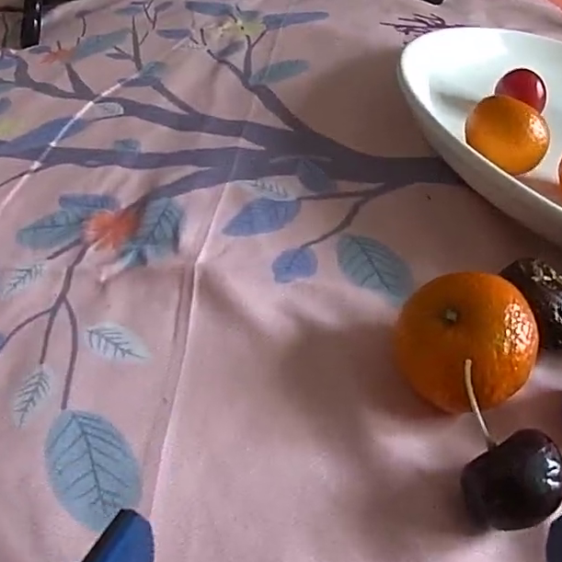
Edge to edge, the tangerine located at 463,315 spans 1.8 inches.
The estimated depth of the tangerine located at 463,315 from the camera is 6.5 inches.
Between the dark cherry located at 513,485 and the tangerine located at 463,315, the distance is 2.0 inches.
